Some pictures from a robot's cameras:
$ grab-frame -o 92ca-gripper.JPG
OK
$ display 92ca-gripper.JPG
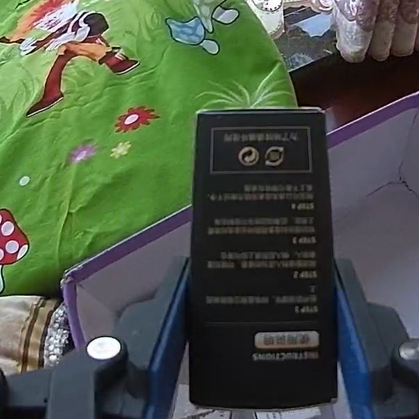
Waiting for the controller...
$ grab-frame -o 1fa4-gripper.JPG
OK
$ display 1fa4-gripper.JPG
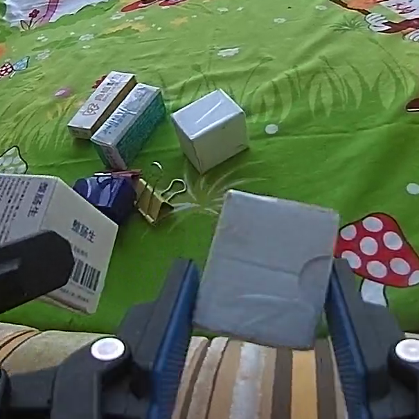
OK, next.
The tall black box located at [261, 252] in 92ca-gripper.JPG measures 37 mm across.
